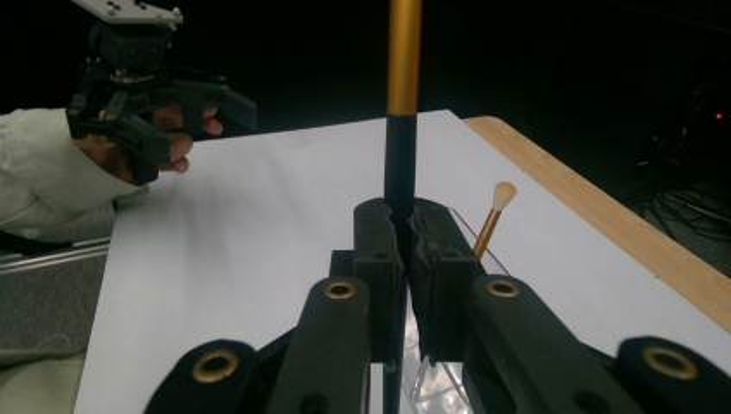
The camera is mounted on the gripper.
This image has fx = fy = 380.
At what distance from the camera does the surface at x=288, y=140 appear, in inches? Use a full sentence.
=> The surface at x=288, y=140 lies at roughly 21.6 inches from the camera.
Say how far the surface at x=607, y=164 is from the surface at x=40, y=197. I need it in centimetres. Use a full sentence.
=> Measured in 3D, the distance from the surface at x=607, y=164 to the surface at x=40, y=197 is 174.3 centimetres.
